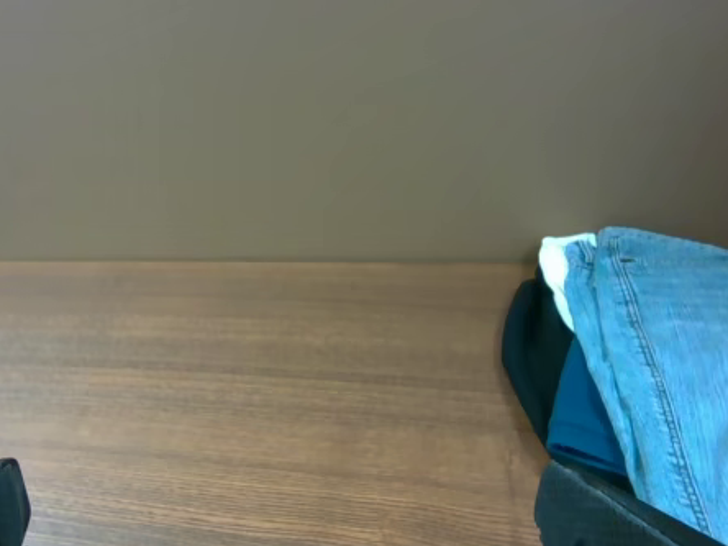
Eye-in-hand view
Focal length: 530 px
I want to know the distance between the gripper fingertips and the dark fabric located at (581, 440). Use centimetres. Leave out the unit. 29.1
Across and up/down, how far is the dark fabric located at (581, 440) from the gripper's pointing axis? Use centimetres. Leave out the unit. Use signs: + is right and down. (17.4, 14.3)
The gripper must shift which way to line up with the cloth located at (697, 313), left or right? right
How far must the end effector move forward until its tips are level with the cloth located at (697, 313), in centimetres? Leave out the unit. 28.5
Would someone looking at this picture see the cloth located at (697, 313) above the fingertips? yes
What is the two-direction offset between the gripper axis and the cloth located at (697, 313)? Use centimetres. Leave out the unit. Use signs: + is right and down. (30.2, 10.7)
